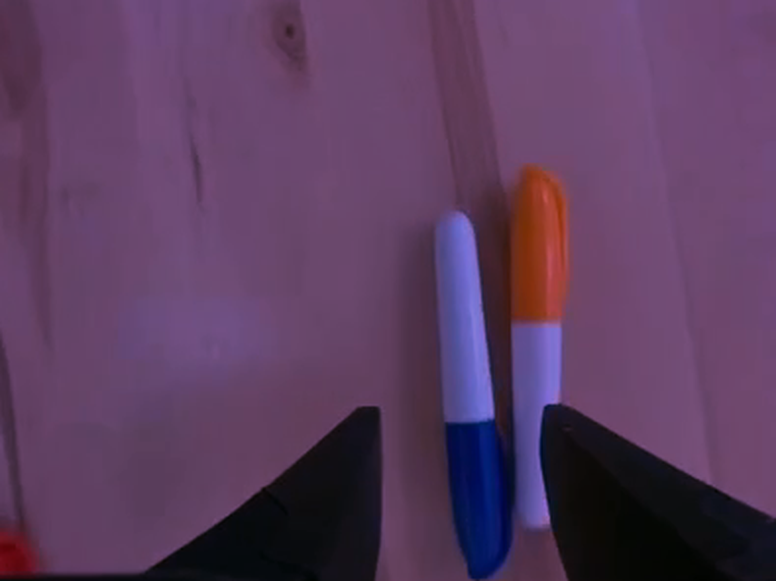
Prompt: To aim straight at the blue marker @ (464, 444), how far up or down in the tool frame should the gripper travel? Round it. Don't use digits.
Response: two centimetres down

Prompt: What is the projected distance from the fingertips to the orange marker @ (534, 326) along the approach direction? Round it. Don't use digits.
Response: five centimetres

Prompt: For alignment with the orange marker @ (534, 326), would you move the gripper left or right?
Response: right

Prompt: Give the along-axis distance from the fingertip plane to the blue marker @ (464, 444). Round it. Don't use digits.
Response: four centimetres

